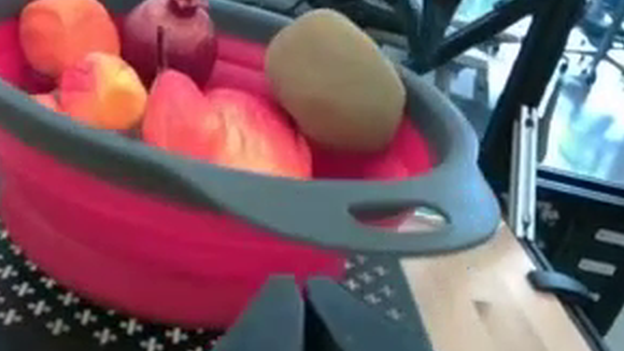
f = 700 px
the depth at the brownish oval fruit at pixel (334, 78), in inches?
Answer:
About 11.2in.
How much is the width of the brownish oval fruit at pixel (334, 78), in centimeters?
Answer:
Maybe 4.5cm.
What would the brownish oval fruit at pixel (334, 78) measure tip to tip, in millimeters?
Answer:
Around 67mm, longest side.
